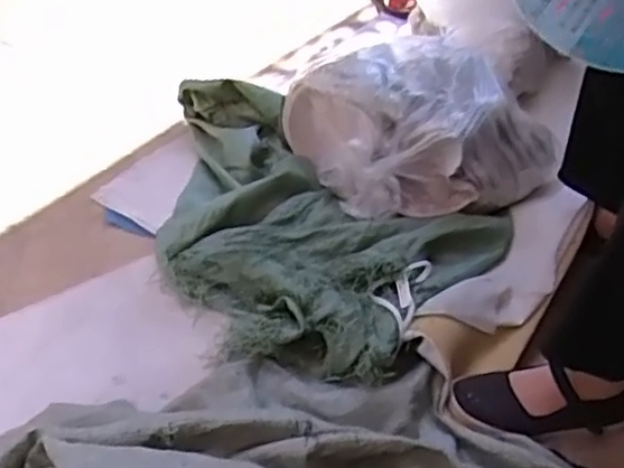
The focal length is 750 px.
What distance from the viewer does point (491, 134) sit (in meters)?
1.230

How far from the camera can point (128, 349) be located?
1.016m

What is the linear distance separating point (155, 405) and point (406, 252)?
1.444 feet

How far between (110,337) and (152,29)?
3.673 ft

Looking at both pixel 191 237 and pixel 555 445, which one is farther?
pixel 191 237

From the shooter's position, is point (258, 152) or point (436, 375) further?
point (258, 152)

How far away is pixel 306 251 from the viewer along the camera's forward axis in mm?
1161

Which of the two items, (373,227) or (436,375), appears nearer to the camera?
(436,375)

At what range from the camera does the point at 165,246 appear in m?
1.123

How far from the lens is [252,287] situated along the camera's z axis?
108.3 cm

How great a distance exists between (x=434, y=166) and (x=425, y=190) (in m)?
0.105

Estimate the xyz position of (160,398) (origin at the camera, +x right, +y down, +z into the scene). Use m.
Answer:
(-0.193, 0.210, 0.958)

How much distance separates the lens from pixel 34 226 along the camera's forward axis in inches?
47.05

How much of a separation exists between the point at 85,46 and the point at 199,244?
905 millimetres

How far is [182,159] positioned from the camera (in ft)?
4.429

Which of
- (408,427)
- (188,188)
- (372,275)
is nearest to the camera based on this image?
(408,427)

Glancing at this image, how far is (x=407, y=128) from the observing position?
1227 millimetres

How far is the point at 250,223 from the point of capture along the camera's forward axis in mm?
1177

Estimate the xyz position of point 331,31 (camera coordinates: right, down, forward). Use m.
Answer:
(0.049, -0.520, 1.920)

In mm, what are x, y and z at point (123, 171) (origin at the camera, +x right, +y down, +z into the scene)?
(-340, -112, 1353)

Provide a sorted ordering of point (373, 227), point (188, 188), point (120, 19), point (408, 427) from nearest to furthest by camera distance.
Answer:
1. point (408, 427)
2. point (373, 227)
3. point (188, 188)
4. point (120, 19)

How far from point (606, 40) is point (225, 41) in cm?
117.7

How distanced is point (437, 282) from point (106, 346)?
1.535 ft
